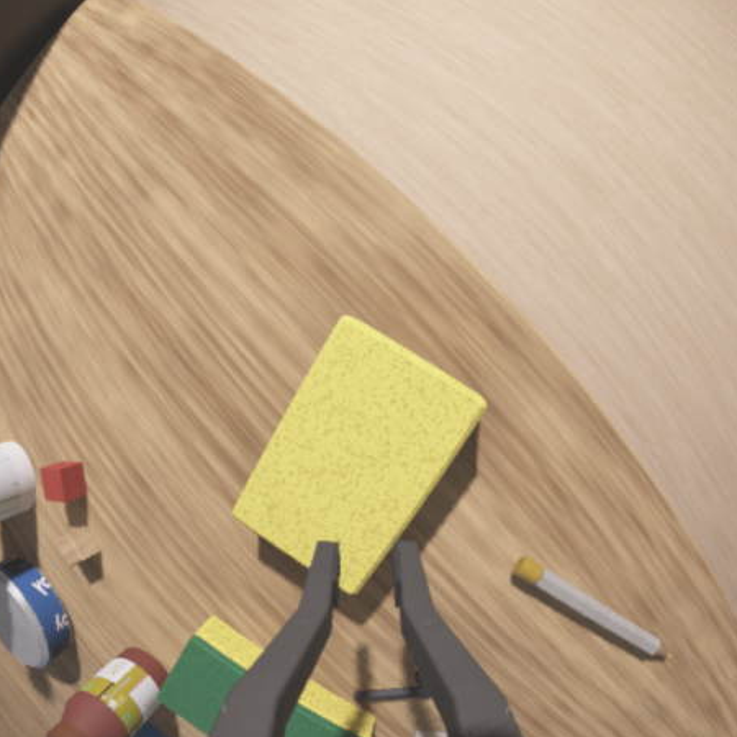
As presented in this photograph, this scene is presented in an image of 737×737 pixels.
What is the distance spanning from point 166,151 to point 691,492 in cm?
105.2

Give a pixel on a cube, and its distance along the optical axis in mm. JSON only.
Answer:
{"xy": [63, 482], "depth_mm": 203}

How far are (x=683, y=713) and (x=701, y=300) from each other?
2.798ft

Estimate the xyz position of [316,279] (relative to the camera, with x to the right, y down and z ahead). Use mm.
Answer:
(-23, -40, 193)

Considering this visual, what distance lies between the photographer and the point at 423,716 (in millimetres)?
190

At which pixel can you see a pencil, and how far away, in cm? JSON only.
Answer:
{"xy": [587, 606], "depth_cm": 16.6}

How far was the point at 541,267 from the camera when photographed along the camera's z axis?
806 mm

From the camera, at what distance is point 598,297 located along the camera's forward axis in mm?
787

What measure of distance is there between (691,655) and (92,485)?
0.365 metres

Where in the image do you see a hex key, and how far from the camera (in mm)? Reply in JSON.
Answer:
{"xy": [395, 691], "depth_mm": 188}

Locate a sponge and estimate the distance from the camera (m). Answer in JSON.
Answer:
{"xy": [357, 451], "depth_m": 0.161}

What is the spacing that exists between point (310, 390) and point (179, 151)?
0.156m

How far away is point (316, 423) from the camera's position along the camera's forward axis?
0.536ft

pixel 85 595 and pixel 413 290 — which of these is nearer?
pixel 413 290

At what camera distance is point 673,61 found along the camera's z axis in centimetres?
72.1

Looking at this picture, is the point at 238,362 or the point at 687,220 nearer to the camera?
the point at 238,362

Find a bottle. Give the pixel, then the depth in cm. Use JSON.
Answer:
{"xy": [108, 706], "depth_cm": 16.6}

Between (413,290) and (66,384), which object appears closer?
(413,290)

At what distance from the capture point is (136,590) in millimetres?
218

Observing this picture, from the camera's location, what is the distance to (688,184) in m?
0.738

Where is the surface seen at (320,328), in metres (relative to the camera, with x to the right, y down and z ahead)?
(-0.021, -0.018, 0.194)

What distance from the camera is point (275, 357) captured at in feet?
0.648
